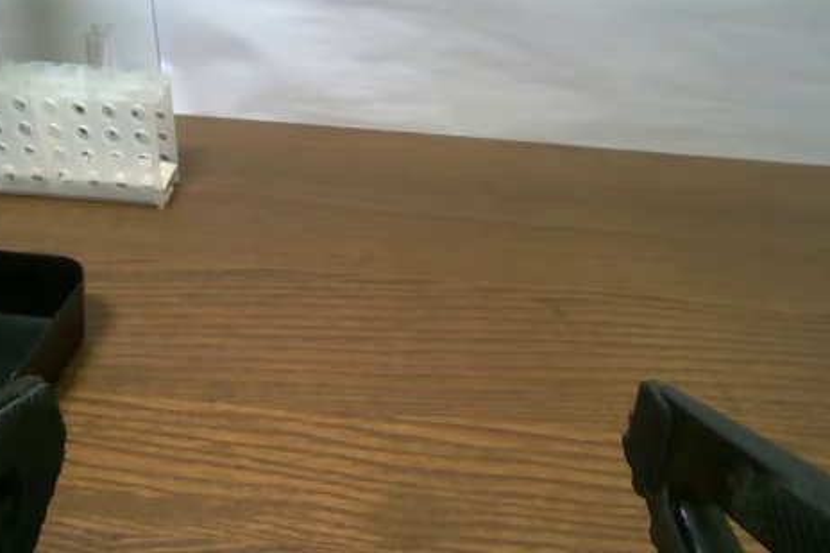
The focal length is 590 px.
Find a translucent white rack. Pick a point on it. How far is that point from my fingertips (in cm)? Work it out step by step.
Where the fingertips would meet: pixel (344, 416), depth ≈ 9.9 cm
Translucent white rack: pixel (42, 129), depth ≈ 44.2 cm
Ahead = object depth - fingertip depth = 44.2 - 9.9 = 34.3 cm
Right of the fingertips ≈ -22.8 cm
Down from the fingertips ≈ -11.1 cm
Straight-line distance = √(ahead² + right² + down²) = √(34.3² + (-22.8)² + (-11.1)²) = 42.7 cm
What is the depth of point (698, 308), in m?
0.406
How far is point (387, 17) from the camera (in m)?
0.571
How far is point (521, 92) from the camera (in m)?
0.604
